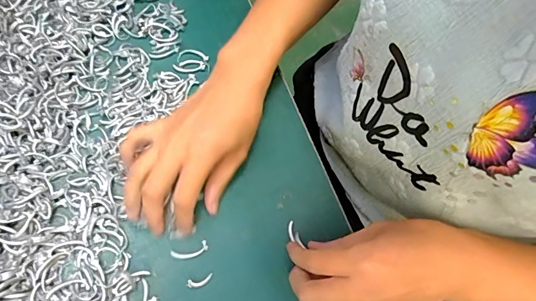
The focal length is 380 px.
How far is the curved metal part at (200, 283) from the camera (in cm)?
29.7
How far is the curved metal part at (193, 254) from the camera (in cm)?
30.7
